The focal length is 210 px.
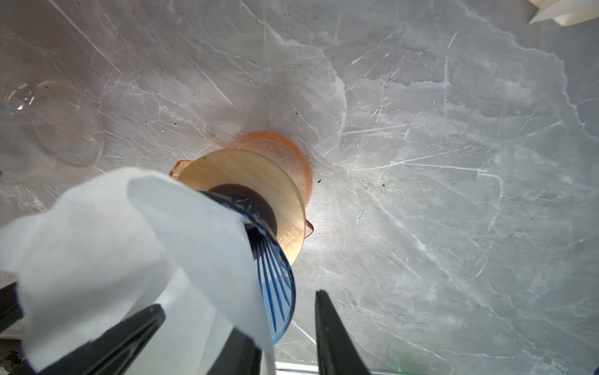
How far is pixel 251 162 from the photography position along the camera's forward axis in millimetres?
134

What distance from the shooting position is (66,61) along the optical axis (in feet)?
0.742

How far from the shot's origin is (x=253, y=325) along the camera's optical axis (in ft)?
0.233

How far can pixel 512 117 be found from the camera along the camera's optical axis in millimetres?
205

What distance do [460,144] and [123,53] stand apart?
361mm

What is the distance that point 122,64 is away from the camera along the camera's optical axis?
22.2 cm

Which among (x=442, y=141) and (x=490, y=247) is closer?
(x=442, y=141)

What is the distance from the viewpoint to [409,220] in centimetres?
24.5

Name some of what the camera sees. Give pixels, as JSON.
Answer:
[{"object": "dripper", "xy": [275, 276]}]

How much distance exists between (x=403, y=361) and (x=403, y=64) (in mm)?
375

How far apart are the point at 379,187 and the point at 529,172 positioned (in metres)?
0.151

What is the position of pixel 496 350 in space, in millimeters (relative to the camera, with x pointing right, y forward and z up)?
(281, 289, -217)

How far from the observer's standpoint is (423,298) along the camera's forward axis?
10.82 inches

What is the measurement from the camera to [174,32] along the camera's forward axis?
20.9 cm

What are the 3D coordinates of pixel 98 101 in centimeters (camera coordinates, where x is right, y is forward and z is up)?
(-21.7, 23.5, 8.4)

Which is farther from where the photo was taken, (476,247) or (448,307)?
(448,307)

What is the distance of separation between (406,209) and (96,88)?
1.211ft

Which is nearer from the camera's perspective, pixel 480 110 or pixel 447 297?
pixel 480 110
